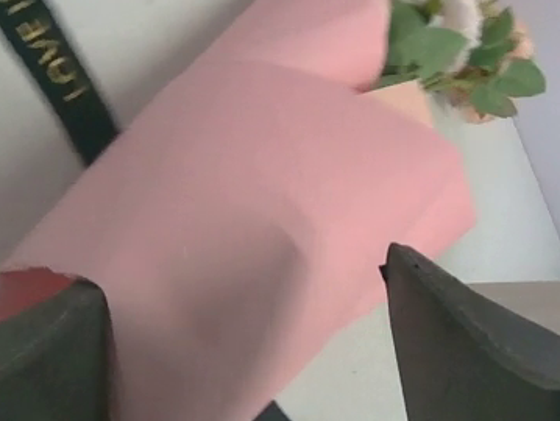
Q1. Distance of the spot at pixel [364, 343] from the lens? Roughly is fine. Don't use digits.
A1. forty centimetres

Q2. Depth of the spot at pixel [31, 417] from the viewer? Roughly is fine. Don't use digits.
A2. eight centimetres

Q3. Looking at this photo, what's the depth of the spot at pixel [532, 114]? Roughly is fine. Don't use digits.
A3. seventy-two centimetres

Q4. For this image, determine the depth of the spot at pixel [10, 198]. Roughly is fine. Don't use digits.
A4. twenty-two centimetres

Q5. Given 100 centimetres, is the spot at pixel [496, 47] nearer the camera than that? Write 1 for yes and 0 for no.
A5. 1

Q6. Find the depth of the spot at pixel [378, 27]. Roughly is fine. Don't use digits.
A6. twenty-nine centimetres

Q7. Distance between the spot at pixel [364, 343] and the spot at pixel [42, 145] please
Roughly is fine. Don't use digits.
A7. twenty-five centimetres

